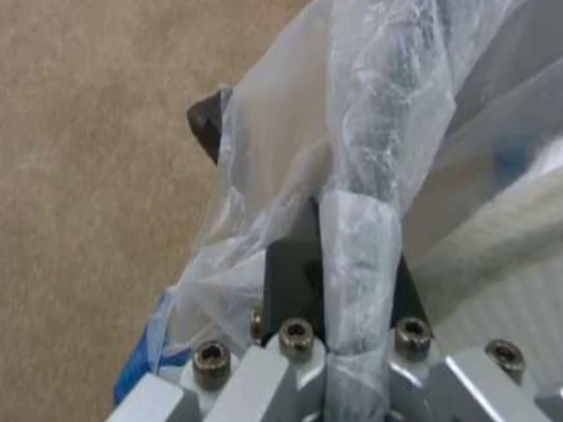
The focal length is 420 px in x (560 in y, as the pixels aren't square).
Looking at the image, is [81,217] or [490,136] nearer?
[490,136]

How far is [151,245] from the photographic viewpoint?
462 millimetres

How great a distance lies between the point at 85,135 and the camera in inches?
20.39

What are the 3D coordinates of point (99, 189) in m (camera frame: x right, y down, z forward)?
(-0.207, -0.018, 0.482)

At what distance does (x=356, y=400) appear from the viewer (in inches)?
3.76

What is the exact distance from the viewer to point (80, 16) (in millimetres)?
634

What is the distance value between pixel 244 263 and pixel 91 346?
305 millimetres

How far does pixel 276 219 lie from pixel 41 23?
60.2 cm

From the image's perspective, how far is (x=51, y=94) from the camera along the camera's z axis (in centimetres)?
53.9

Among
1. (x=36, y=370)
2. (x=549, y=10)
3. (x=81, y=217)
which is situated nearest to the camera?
(x=549, y=10)

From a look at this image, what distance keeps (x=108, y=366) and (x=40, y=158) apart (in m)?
0.217

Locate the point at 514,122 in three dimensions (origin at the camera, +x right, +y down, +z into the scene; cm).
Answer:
(9.5, -2.7, 17.0)

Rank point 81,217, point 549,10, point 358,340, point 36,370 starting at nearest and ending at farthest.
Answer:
1. point 358,340
2. point 549,10
3. point 36,370
4. point 81,217

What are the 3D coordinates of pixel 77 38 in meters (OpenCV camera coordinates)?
(-0.289, -0.183, 0.607)

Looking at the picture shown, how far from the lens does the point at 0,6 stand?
600 mm

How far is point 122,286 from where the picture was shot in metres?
0.428

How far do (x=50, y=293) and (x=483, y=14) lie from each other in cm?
41.3

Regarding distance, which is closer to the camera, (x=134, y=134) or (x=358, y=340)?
(x=358, y=340)

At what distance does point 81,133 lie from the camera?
0.518 m

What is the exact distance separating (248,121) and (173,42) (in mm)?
535

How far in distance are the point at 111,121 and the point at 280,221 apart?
461 millimetres

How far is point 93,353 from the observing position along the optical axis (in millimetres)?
385

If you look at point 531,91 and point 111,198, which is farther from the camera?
point 111,198
